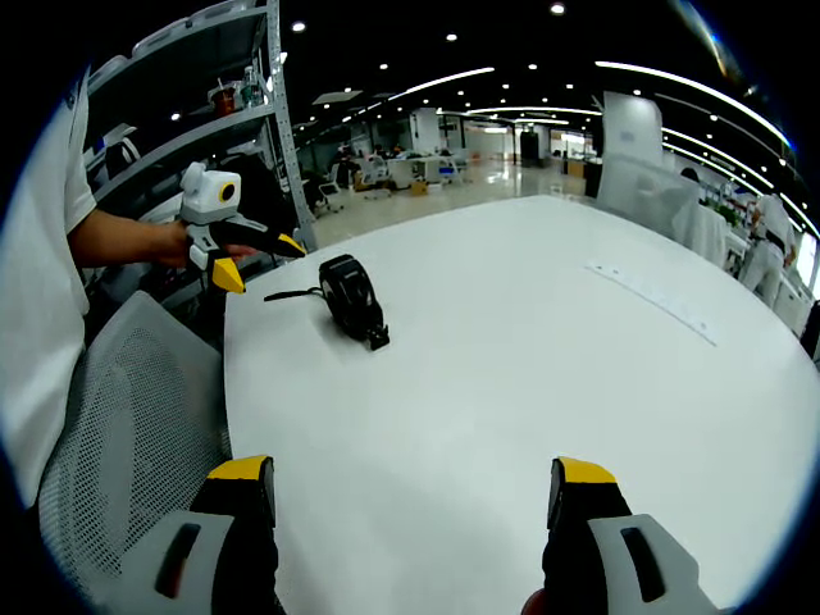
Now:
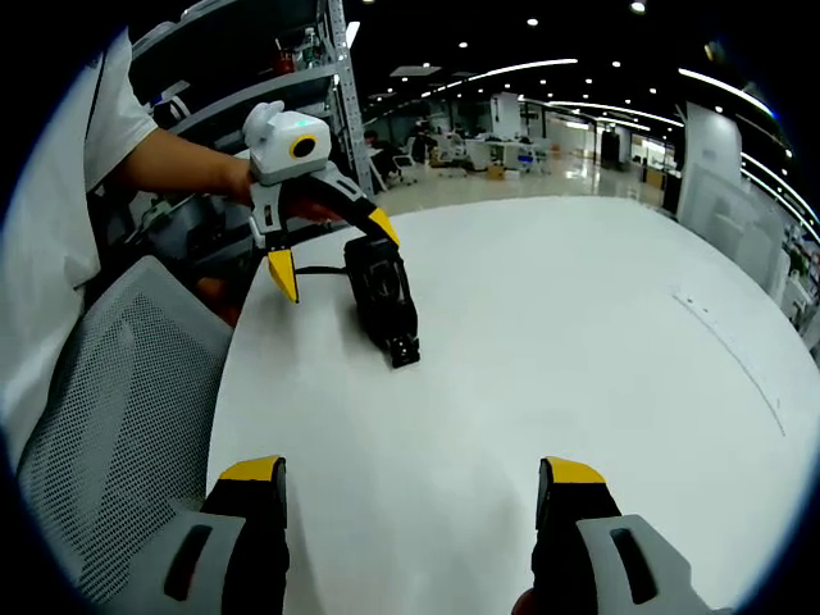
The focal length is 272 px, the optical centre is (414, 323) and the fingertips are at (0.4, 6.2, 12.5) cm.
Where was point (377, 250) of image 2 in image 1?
[350, 265]
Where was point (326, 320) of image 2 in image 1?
[307, 330]
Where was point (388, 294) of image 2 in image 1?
[362, 295]
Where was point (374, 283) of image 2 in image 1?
[350, 289]
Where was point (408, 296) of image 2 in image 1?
[373, 299]
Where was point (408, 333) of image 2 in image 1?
[378, 324]
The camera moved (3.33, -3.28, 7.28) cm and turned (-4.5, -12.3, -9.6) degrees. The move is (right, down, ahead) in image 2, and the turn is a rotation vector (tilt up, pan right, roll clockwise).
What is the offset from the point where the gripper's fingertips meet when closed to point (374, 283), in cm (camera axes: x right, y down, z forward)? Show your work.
In image 1: (350, 289)
Lens distortion: small
Corrected for the turn = (350, 289) rotated by (4.5, 12.3, 9.6) degrees = (417, 263)
Parallax in x = 417 − 374 = 43 px
Pixels from centre = 417 − 414 = 3 px
Depth = (focal length × move right − pixels from centre × move ahead) ÷ parallax = (272 × 3.33 − 3 × 7.28) ÷ 43 = (905.76 − 21.84) ÷ 43 = 883.92 ÷ 43 = 20.6 cm
Right of the camera = (x − centre x) × depth ÷ focal length = (374 − 414) × 20.6 ÷ 272 = -3.0 cm
Down from the camera = (y − centre y) × depth ÷ focal length = (283 − 323) × 20.6 ÷ 272 = -3.0 cm
Offset = (right, down, depth) − fingertips = (-3.0, -3.0, 20.6) − (0.4, 6.2, 12.5) = (-3.4, -9.2, 8.1) cm
Is that point where the fingertips would close? no
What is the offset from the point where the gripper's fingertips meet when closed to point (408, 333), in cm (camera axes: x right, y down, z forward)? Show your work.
In image 1: (378, 324)
Lens distortion: small
Corrected for the turn = (378, 324) rotated by (4.5, 12.3, 9.6) degrees = (439, 302)
Parallax in x = 439 − 408 = 31 px
Pixels from centre = 439 − 414 = 25 px
Depth = (focal length × move right − pixels from centre × move ahead) ÷ parallax = (272 × 3.33 − 25 × 7.28) ÷ 31 = (905.76 − 182) ÷ 31 = 723.76 ÷ 31 = 23.3 cm
Right of the camera = (x − centre x) × depth ÷ focal length = (408 − 414) × 23.3 ÷ 272 = -0.5 cm
Down from the camera = (y − centre y) × depth ÷ focal length = (333 − 323) × 23.3 ÷ 272 = 0.9 cm
Offset = (right, down, depth) − fingertips = (-0.5, 0.9, 23.3) − (0.4, 6.2, 12.5) = (-0.9, -5.3, 10.8) cm
Is that point where the fingertips would close? no
